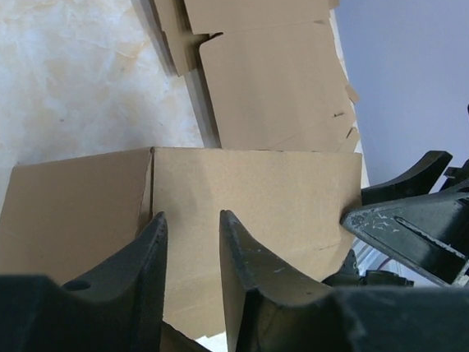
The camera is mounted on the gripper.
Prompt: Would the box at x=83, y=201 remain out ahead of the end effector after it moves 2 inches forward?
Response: nope

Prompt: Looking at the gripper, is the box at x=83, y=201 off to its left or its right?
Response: left

